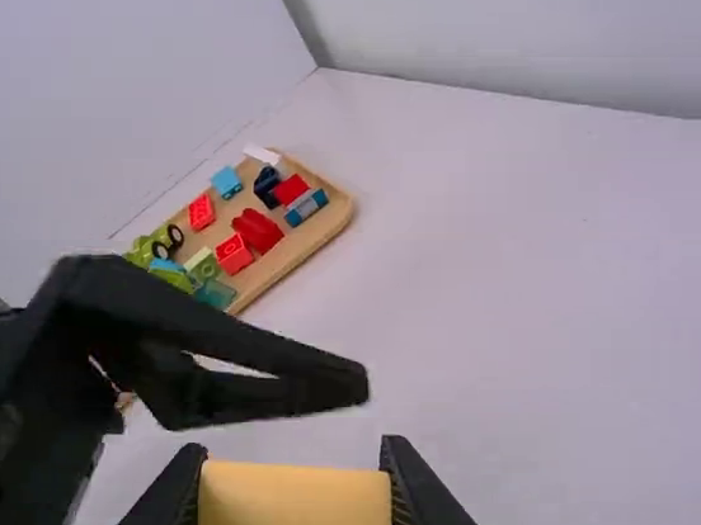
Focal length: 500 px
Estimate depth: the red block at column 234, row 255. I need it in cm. The distance from the camera to the red block at column 234, row 255 is 50.1 centimetres.
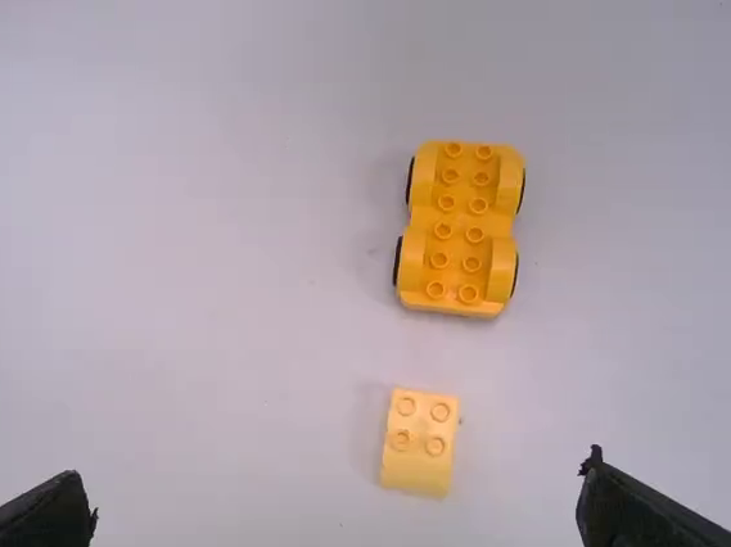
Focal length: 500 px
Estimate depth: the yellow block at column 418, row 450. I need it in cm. The distance from the camera to the yellow block at column 418, row 450 is 23.1 centimetres.
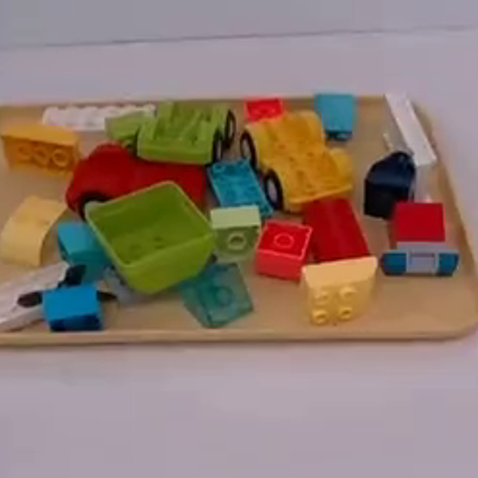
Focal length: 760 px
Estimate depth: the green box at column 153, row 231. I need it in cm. The distance from the camera to the green box at column 153, row 231 is 50.1 centimetres.
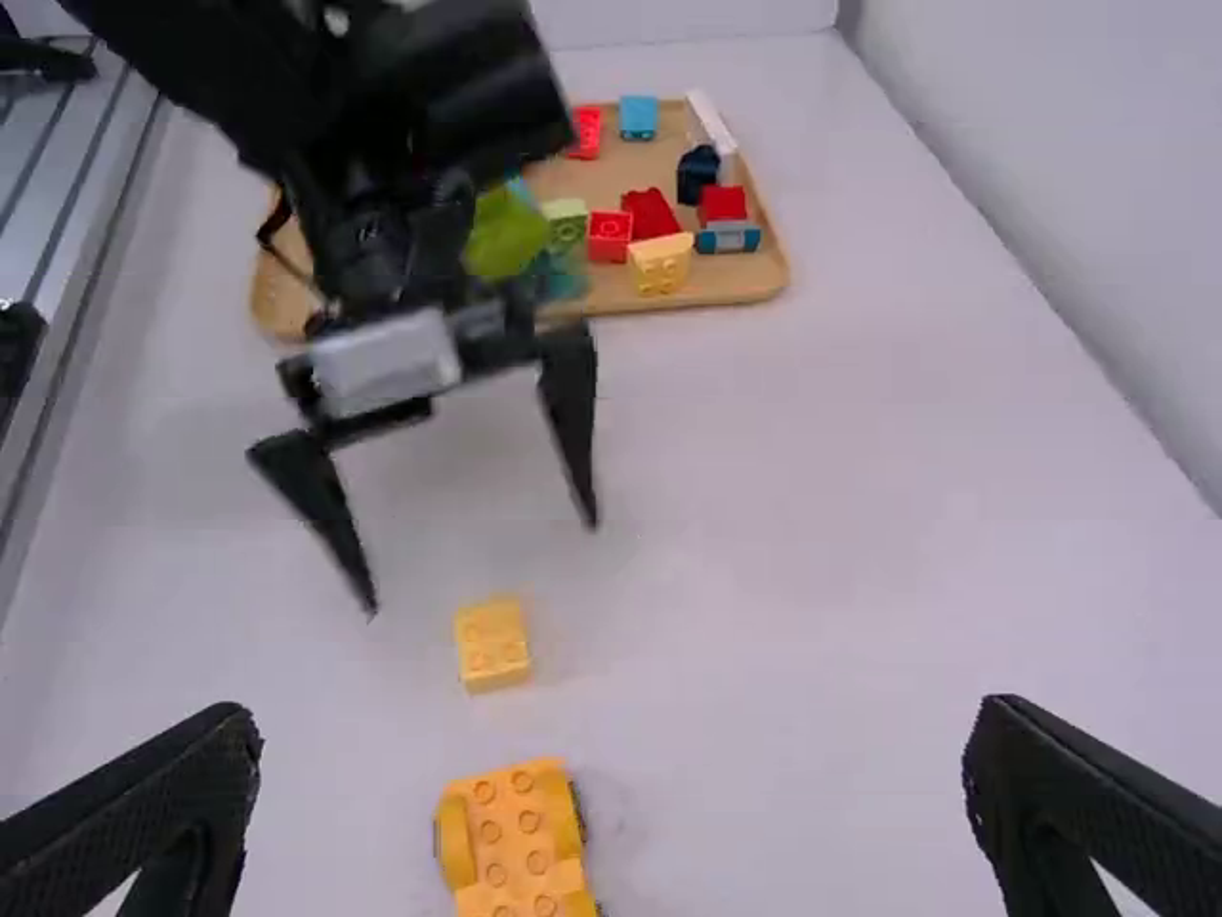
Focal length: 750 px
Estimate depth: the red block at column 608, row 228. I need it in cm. The distance from the camera to the red block at column 608, row 228 is 54.3 centimetres.
